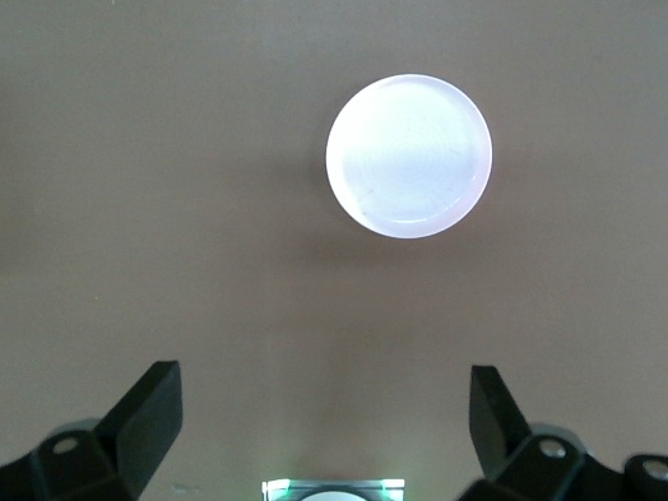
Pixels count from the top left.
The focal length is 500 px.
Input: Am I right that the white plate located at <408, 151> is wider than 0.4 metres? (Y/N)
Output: N
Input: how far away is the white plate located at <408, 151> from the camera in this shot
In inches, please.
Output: 22.1
